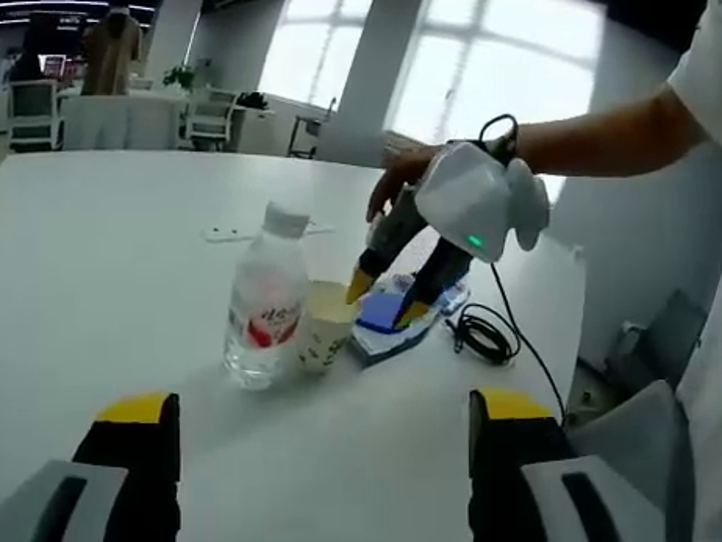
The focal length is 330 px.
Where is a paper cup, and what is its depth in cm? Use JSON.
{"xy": [327, 317], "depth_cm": 29.5}
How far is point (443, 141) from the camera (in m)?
2.623
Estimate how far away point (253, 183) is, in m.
0.860
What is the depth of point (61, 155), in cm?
68.4
